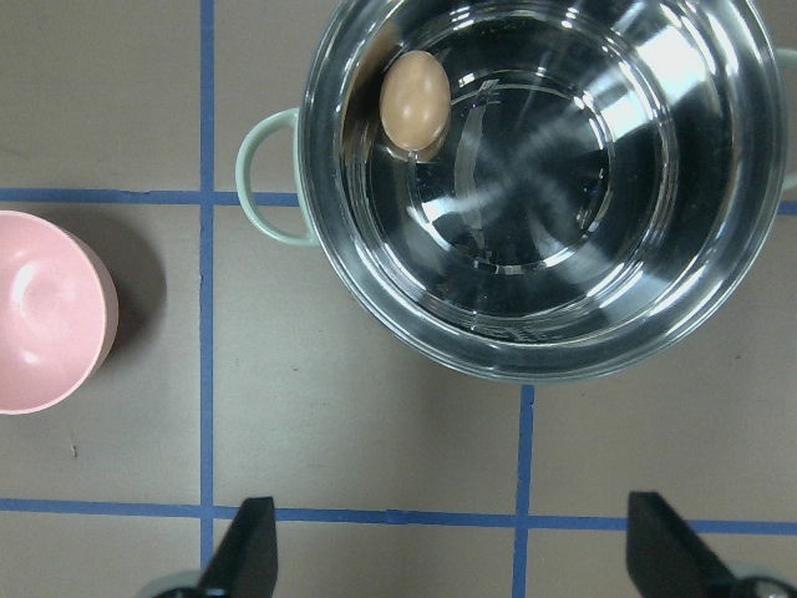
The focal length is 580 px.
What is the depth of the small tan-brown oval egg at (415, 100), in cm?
32.5
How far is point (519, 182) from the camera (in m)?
0.37
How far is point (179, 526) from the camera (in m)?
0.44
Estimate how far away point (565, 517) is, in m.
0.43
